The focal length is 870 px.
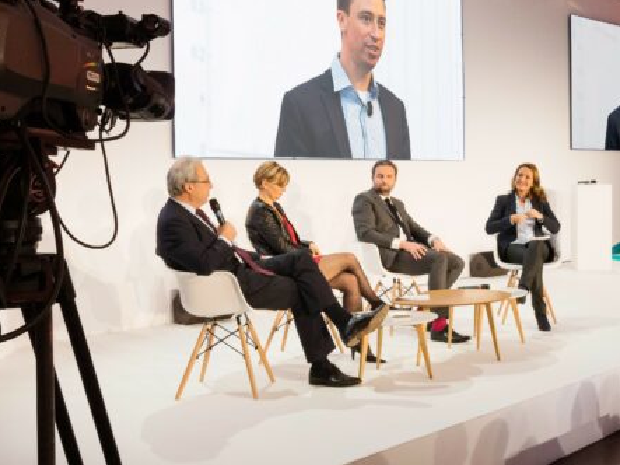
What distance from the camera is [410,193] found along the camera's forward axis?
704 centimetres

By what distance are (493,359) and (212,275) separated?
5.02 ft

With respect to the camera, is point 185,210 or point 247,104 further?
point 247,104

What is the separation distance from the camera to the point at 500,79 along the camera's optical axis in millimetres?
7851

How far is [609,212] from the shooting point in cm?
762

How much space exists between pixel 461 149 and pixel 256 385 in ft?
14.0

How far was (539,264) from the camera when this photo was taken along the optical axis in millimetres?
5003

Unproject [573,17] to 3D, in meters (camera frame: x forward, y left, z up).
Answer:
(8.64, -2.69, 2.19)

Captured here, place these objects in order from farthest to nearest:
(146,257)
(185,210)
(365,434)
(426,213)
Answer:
(426,213), (146,257), (185,210), (365,434)

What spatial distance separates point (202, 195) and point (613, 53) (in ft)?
22.5

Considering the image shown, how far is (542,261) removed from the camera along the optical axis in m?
5.09

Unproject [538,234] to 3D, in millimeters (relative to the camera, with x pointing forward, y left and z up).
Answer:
(5408, -1434, -13)

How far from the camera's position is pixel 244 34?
579cm

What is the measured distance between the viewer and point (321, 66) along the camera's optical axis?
6328mm

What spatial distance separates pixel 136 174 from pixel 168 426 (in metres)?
2.39

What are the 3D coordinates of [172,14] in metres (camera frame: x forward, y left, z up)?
(5.45, 0.85, 1.36)

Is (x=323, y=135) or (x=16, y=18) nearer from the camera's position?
(x=16, y=18)

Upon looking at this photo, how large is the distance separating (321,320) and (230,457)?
1.07 meters

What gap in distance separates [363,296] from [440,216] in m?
2.77

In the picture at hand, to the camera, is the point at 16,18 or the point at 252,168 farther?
the point at 252,168

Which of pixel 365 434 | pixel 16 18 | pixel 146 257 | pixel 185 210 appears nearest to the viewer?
pixel 16 18

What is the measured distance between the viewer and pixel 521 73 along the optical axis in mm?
8076

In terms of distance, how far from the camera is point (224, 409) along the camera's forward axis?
3.41 meters
